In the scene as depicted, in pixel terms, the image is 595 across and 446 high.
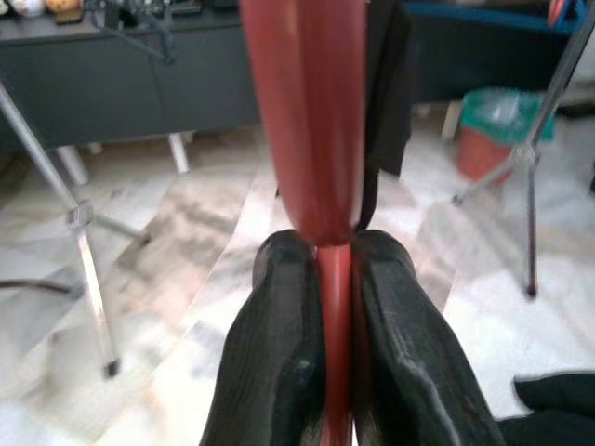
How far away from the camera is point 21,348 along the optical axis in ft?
3.04

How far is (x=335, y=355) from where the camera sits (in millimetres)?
74

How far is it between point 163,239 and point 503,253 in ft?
3.43

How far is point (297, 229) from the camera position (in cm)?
8.2

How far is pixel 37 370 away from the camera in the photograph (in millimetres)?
885

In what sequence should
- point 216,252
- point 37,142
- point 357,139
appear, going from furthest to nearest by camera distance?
1. point 216,252
2. point 37,142
3. point 357,139

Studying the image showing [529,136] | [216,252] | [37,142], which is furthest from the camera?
[216,252]

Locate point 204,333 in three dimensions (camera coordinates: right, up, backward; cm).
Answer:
(-23.8, -28.5, -94.2)

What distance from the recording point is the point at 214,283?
1.06m

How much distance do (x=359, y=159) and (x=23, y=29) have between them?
4.595 feet

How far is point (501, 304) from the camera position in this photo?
3.213 ft

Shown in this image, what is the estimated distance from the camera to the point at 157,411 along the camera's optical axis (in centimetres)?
81.1

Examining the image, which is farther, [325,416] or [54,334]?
[54,334]

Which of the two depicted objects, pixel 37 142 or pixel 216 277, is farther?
pixel 216 277

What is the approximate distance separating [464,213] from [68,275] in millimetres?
1252

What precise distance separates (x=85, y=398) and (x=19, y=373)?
7.56 inches

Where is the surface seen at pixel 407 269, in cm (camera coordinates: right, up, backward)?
(2.1, -1.0, -7.4)

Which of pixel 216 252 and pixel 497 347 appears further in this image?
pixel 216 252

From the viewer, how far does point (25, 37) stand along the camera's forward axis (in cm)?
101.3

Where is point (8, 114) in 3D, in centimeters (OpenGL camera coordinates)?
(-53.2, 19.2, -68.5)

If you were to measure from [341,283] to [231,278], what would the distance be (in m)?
1.03

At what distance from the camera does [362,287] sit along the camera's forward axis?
7.0 centimetres
